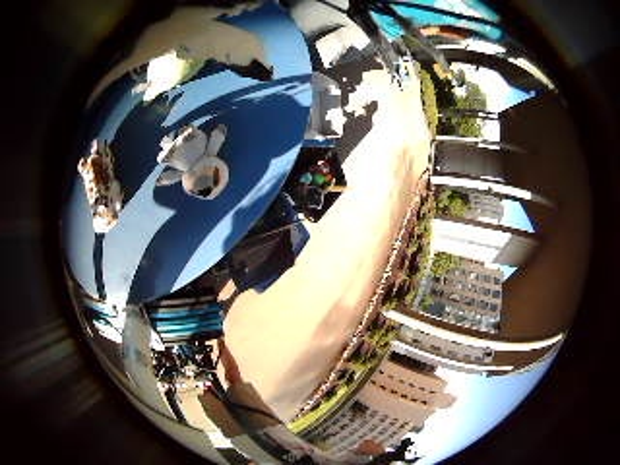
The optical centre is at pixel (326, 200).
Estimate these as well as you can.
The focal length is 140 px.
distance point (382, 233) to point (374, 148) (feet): 6.3
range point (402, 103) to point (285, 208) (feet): 15.7
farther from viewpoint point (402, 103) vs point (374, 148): point (402, 103)
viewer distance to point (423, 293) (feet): 18.7
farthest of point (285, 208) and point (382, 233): point (382, 233)
